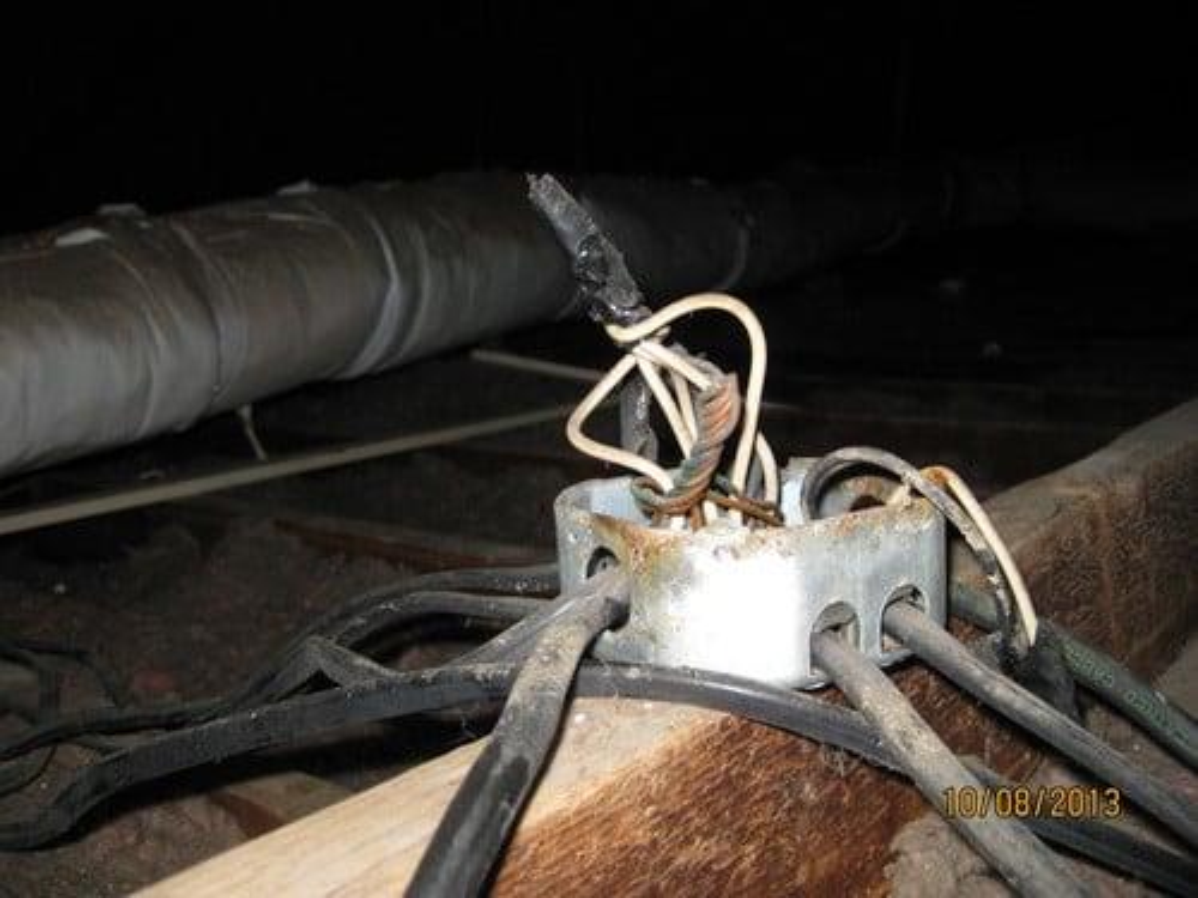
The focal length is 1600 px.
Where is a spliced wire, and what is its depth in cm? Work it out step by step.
Position in the image: (691, 420)
Edges: (657, 312), (719, 516)
Span in pixels = sqrt((719 - 657)**2 + (516 - 312)**2) = 213 px
Real span ~ 5.5 cm
Distance from the camera = focal length * real span / span in pixels = 1600 * 5.5 / 213 = 41.3 cm
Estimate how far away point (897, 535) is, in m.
0.416
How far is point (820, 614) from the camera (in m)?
0.404
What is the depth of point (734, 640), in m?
0.399
